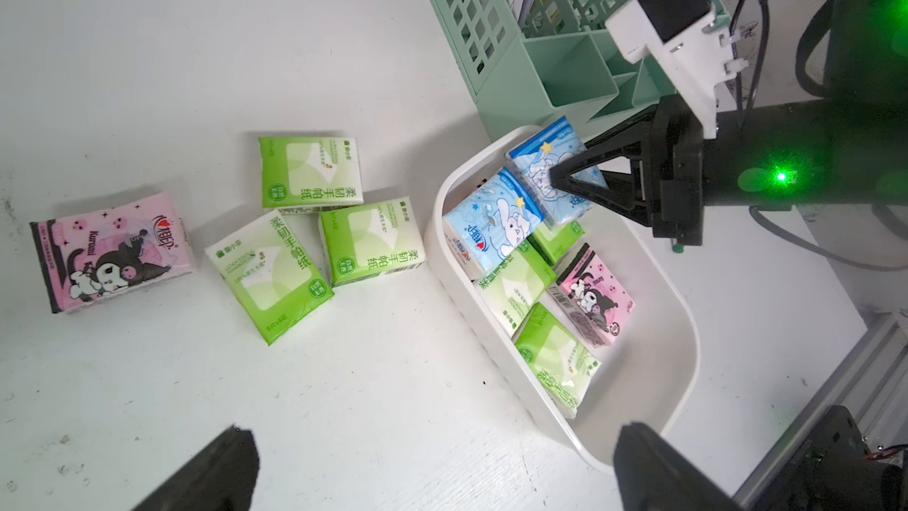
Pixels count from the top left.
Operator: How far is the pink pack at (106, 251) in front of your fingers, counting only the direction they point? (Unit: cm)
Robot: 14.0 cm
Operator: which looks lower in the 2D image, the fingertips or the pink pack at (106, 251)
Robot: the fingertips
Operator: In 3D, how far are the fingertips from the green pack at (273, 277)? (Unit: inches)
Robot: 7.9 in
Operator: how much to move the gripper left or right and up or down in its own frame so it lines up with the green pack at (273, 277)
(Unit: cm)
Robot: 11.3 cm left and 5.9 cm down
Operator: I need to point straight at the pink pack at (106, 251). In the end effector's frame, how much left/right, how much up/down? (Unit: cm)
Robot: 20.3 cm left and 3.1 cm down
